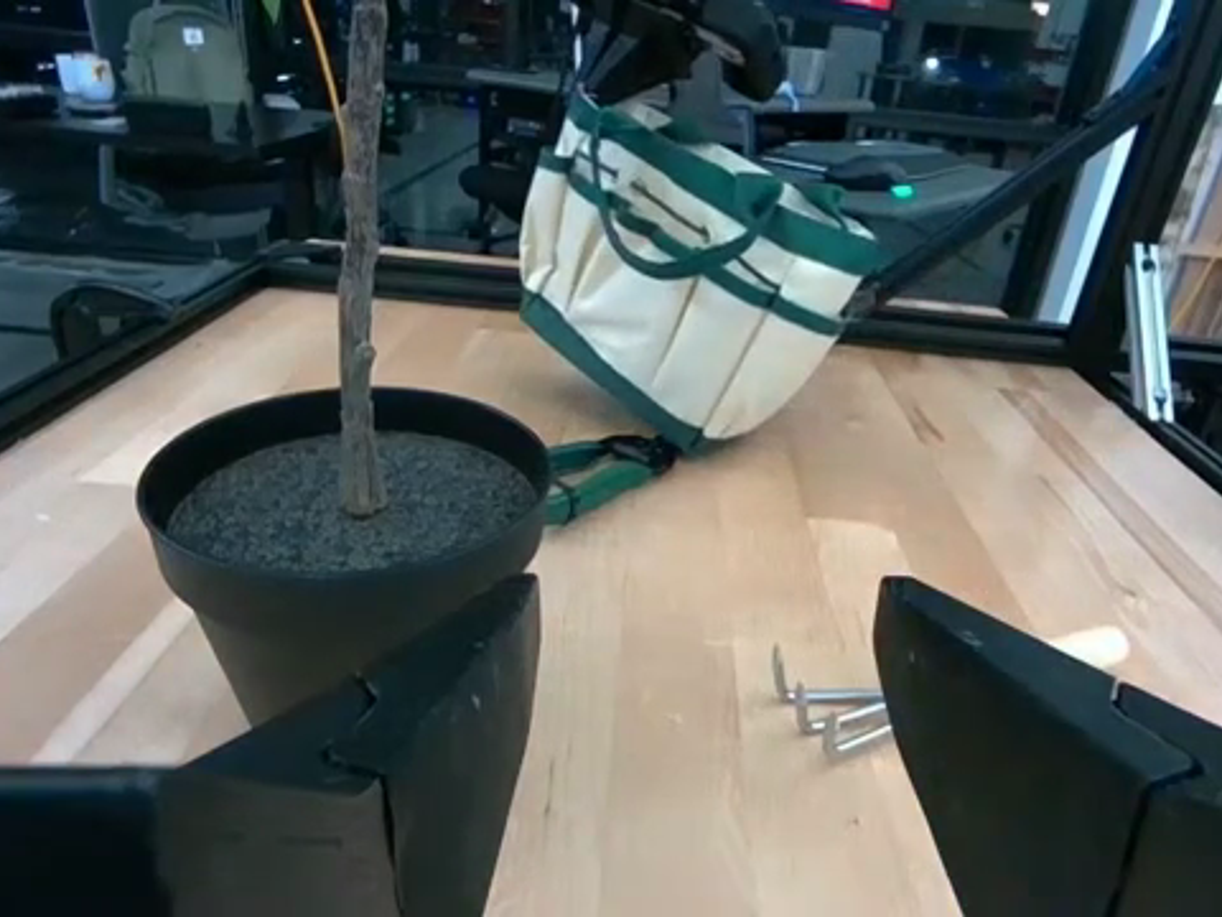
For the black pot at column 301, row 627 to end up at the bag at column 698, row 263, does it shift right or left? right
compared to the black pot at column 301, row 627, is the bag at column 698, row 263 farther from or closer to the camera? farther
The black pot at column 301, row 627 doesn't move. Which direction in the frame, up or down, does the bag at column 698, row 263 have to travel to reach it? down
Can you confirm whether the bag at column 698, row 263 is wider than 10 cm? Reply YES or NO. YES
